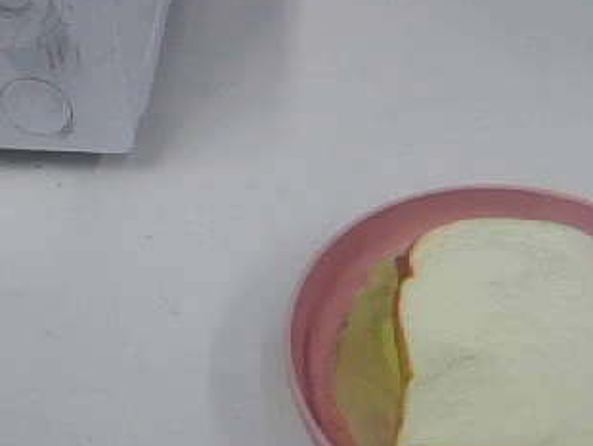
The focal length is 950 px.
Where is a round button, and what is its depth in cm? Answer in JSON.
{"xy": [35, 106], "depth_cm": 49.5}
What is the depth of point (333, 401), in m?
0.42
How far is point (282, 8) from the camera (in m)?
0.65
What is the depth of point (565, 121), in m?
0.58
